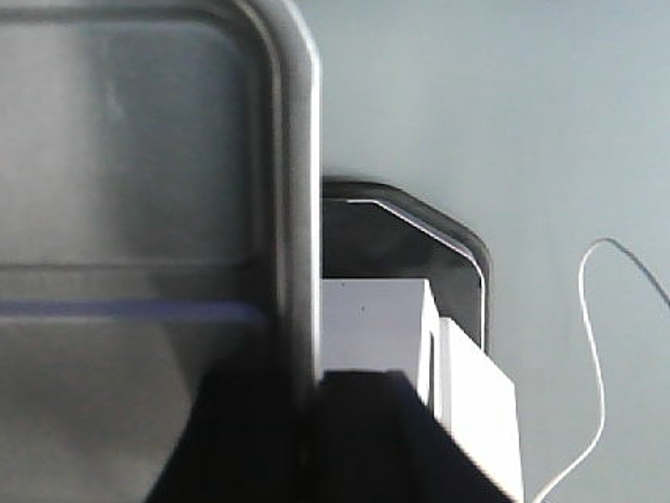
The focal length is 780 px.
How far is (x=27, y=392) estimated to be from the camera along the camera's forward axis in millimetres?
129

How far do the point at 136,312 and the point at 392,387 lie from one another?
0.138ft

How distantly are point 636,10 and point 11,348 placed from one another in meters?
0.93

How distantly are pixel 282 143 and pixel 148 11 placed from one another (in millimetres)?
27

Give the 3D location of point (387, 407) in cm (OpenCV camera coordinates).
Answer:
(0.7, 2.1, 10.7)

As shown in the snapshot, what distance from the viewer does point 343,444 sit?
0.327ft

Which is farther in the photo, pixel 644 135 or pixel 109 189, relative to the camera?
pixel 644 135

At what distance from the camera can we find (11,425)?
13.3 cm

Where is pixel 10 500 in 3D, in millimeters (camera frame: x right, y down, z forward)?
(-59, 46, 141)

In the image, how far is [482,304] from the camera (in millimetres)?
1073

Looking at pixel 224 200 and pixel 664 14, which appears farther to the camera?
pixel 664 14

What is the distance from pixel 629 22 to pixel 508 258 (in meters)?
0.33

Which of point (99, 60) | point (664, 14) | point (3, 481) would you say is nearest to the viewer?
point (99, 60)

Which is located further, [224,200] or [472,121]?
[472,121]

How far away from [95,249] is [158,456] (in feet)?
0.14

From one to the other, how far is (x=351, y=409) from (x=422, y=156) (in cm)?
92.4

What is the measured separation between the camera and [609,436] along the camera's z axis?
1116 millimetres

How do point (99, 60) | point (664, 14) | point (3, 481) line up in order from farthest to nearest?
1. point (664, 14)
2. point (3, 481)
3. point (99, 60)

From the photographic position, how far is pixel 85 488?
0.14 meters

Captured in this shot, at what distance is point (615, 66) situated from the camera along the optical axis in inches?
36.70

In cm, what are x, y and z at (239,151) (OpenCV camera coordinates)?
(-1.5, -1.5, 11.7)

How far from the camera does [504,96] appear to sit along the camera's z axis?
3.119ft

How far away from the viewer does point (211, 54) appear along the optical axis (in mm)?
110
